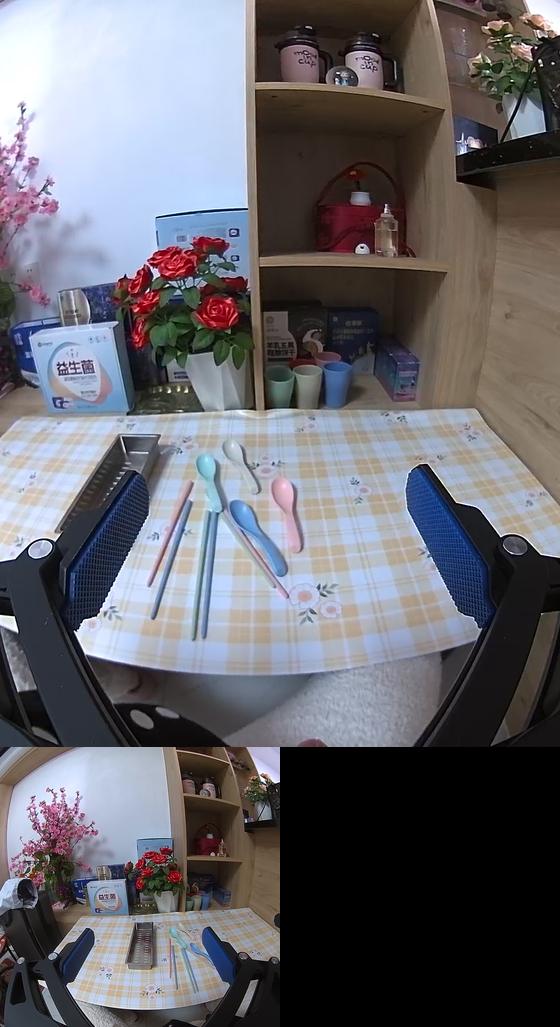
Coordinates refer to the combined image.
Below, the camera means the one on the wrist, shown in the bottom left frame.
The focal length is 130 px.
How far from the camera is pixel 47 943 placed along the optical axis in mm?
684

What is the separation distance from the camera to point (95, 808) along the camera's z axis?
986 millimetres

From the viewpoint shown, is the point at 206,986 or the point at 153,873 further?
the point at 153,873

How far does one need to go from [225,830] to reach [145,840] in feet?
2.156

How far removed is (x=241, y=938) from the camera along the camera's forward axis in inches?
18.58

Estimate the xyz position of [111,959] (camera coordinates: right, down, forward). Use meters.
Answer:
(-0.120, 0.295, 0.473)

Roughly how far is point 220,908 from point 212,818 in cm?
75.8

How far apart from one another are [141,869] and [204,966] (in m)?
0.570

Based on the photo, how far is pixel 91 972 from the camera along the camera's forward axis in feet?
1.317

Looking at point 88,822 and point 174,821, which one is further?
point 88,822

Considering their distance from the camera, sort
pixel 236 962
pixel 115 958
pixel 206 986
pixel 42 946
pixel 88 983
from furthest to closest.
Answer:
pixel 42 946, pixel 115 958, pixel 88 983, pixel 206 986, pixel 236 962

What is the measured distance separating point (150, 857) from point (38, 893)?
784 millimetres

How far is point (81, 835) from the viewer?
0.922 m

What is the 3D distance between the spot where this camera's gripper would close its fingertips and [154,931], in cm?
56.1

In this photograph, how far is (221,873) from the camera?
0.986m

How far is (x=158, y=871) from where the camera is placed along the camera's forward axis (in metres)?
0.710

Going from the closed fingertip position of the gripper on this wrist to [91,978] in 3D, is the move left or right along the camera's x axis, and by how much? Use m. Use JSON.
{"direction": "left", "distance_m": 0.188}

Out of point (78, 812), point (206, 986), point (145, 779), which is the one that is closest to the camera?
point (206, 986)

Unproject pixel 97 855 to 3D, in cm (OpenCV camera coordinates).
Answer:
(-37.6, -28.3, 110.9)

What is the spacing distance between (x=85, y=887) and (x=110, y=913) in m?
0.366

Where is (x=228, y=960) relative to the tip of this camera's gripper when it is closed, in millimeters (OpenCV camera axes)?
(50, 10, -68)

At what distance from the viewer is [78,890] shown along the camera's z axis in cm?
110.9

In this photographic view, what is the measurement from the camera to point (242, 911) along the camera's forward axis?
70.9 cm

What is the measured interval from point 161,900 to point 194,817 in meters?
0.748

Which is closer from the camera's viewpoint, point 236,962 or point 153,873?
point 236,962

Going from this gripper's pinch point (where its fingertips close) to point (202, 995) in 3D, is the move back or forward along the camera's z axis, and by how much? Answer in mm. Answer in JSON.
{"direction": "forward", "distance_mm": 140}

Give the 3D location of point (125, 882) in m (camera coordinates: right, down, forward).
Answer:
(-0.095, -0.033, 0.853)
